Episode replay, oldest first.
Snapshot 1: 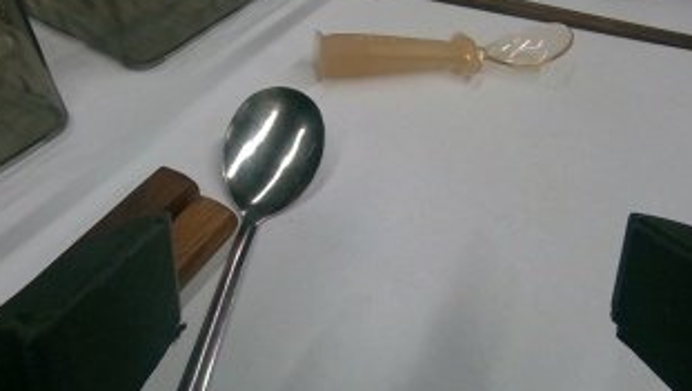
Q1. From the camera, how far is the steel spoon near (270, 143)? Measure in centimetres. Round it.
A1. 17 centimeters

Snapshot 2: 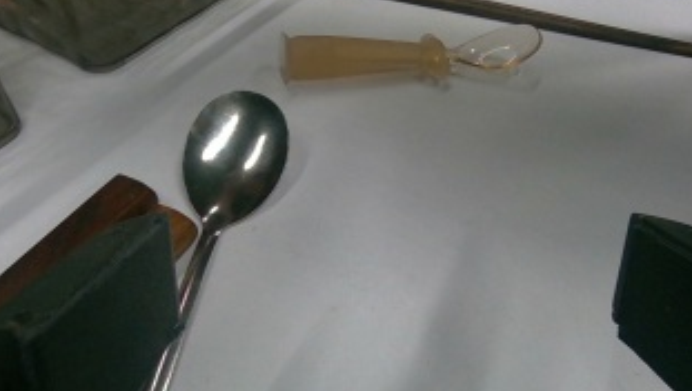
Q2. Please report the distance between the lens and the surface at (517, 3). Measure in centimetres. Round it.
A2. 30 centimeters

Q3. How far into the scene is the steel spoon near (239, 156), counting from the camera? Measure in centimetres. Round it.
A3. 17 centimeters

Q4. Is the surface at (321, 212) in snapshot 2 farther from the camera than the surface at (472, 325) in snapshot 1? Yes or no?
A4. Yes

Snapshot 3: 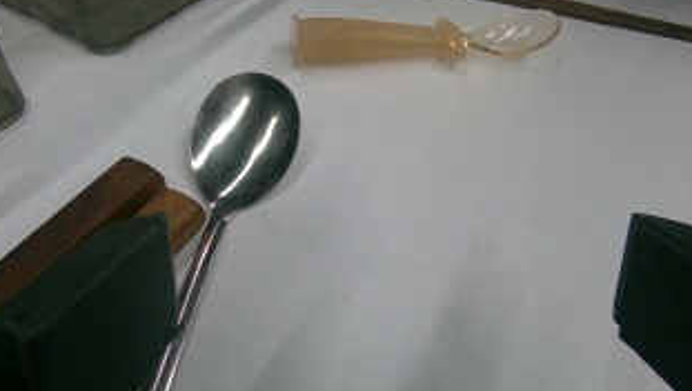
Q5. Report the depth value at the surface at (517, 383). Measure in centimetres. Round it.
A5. 14 centimeters

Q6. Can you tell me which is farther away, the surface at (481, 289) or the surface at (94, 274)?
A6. The surface at (481, 289)

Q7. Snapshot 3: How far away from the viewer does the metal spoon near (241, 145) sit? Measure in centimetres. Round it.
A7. 16 centimeters

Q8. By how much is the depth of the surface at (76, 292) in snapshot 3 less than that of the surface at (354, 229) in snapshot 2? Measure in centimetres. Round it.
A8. 11 centimeters

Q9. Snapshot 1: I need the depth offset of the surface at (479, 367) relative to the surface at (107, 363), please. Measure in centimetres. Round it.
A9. 8 centimeters

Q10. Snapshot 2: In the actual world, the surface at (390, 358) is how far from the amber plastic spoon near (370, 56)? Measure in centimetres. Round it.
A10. 14 centimeters

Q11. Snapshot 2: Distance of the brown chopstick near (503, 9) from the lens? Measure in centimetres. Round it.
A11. 28 centimeters

